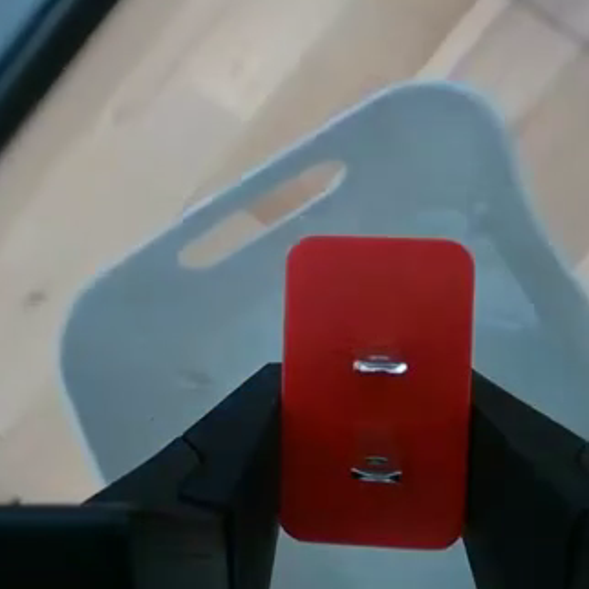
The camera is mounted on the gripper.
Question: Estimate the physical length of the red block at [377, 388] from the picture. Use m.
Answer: Roughly 0.045 m.

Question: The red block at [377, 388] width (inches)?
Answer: Best guess: 1.1 in.

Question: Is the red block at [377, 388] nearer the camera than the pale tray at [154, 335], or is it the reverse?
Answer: The red block is closer to the camera.

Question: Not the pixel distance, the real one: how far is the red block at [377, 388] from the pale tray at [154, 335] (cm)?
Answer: Around 17.3 cm, point to point.

